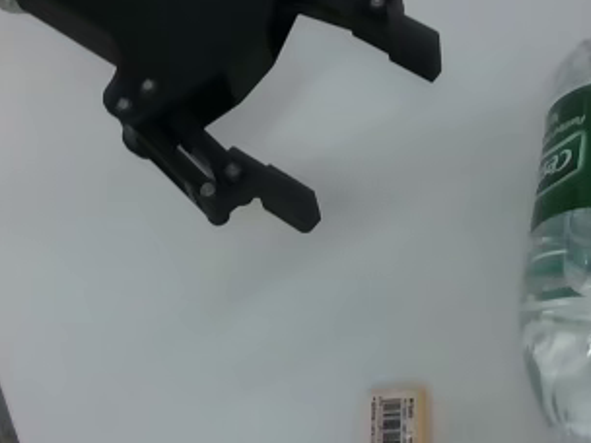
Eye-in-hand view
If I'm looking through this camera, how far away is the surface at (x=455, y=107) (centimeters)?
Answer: Approximately 50.6cm.
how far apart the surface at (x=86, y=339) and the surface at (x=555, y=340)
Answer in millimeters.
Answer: approx 210mm
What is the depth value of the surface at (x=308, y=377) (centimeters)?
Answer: Depth: 45.3cm.
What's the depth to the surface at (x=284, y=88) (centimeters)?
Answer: It's 54.4cm away.
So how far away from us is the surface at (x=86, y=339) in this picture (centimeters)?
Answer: Around 49.8cm.
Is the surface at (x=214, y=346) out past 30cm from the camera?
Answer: Yes
